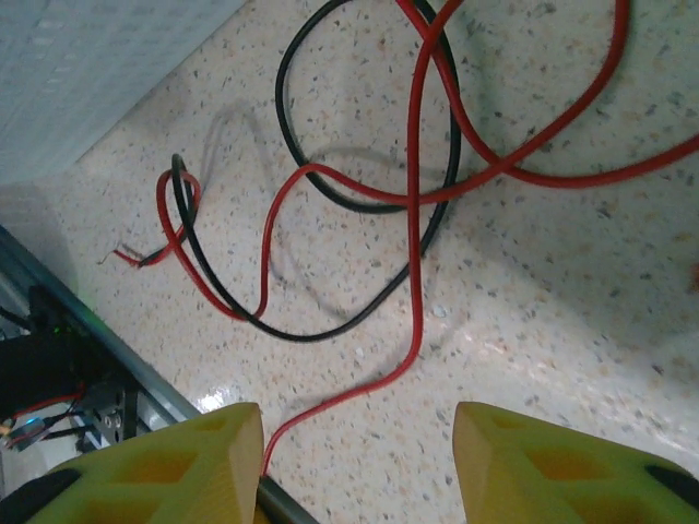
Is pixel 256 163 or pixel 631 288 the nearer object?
pixel 631 288

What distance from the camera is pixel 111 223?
30.1 centimetres

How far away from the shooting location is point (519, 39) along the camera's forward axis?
0.397 ft

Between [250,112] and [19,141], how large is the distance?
0.129 metres

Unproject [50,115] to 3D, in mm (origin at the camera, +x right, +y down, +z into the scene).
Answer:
(-145, -73, 205)

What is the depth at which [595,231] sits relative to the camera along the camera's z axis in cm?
11.6

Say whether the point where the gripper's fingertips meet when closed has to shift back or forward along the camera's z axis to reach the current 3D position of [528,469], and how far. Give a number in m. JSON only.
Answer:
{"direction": "back", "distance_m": 0.029}

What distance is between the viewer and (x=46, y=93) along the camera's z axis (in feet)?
0.589

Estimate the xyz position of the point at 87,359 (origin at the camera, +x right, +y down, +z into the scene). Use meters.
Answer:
(-0.213, 0.076, 0.343)

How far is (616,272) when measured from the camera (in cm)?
11.4

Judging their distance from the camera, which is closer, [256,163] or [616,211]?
[616,211]

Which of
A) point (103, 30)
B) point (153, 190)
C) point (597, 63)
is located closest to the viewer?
point (597, 63)

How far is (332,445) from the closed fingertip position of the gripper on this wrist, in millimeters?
110

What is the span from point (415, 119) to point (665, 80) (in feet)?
0.198

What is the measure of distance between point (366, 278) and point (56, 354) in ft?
0.977

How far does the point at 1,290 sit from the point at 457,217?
0.588 metres

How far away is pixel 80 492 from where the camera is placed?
0.195 feet

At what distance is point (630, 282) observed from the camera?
11.3cm

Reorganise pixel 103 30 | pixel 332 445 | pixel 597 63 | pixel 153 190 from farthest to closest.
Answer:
pixel 153 190 → pixel 332 445 → pixel 103 30 → pixel 597 63

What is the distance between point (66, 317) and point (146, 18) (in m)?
0.310

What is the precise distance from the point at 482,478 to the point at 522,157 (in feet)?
0.261

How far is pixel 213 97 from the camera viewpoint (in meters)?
0.210

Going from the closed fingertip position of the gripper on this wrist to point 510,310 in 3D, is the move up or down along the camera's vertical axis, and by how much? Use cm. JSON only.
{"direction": "up", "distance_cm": 2.1}

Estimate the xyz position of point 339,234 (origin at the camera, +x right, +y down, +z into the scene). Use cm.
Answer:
(-0.5, -1.3, 17.3)

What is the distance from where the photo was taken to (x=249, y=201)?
0.204 metres

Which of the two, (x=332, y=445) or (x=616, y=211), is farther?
(x=332, y=445)

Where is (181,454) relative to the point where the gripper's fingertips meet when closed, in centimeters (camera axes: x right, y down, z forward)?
(-3.0, -0.3, -2.2)
